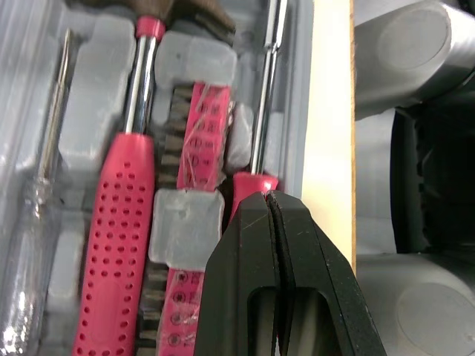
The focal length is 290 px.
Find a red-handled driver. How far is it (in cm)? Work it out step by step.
Location: (124, 196)
Endpoints: (99, 184), (154, 192)
Size in pixels = √((154 − 99)² + (192 − 184)²) = 56 px
Physical size ≈ 2.0 cm
Depth = focal length × physical size ÷ size in pixels = 290 × 2.0 ÷ 56 = 10.4 cm
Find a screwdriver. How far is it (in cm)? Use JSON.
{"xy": [32, 248], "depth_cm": 10.5}
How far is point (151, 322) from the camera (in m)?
0.108
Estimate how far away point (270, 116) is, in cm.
13.4
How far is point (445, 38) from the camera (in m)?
0.236
